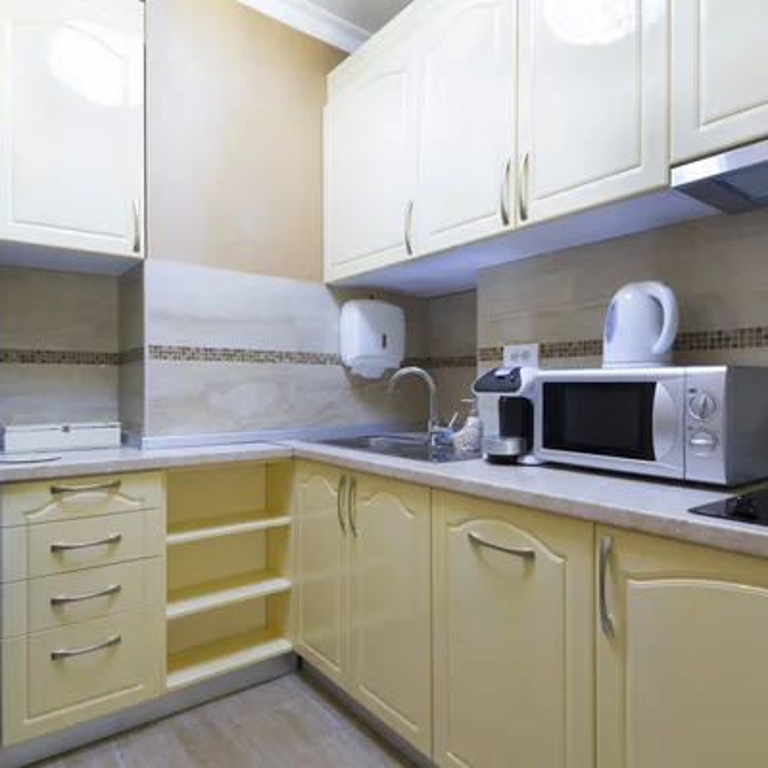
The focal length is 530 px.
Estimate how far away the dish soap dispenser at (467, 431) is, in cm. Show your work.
Opposite edges: (469, 398), (465, 453)
Actual size: about 18.9 cm
Size in the image = sqrt((469 - 465)^2 + (453 - 398)^2) = 55 px
Distance = focal length * actual size / size in the image = 530 * 18.9 / 55 = 182.1 cm
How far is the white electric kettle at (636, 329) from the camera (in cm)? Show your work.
Opposite edges: (640, 281), (640, 367)
Actual size: about 22.0 cm
Size in the image = 367 - 281 = 86 px
Distance = focal length * actual size / size in the image = 530 * 22.0 / 86 = 135.6 cm
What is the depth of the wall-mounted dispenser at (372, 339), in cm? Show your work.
Opposite edges: (370, 298), (370, 379)
Actual size: about 35.5 cm
Size in the image = 379 - 298 = 81 px
Distance = focal length * actual size / size in the image = 530 * 35.5 / 81 = 232.3 cm
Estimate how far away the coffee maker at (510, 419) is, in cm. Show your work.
Opposite edges: (518, 366), (518, 460)
Actual size: about 26.8 cm
Size in the image = 460 - 366 = 94 px
Distance = focal length * actual size / size in the image = 530 * 26.8 / 94 = 151.1 cm
